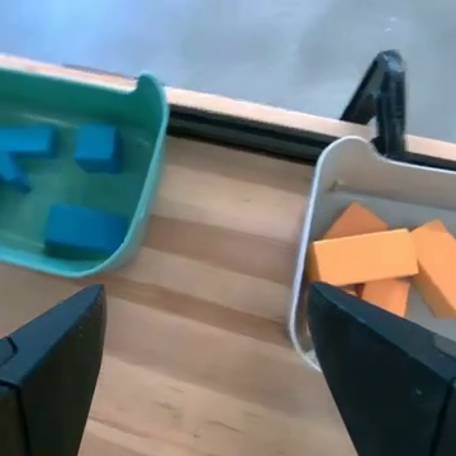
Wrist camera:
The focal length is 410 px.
depth of the blue cube at (98, 147):
32 cm
the blue cube at (98, 147) - width:
3 cm
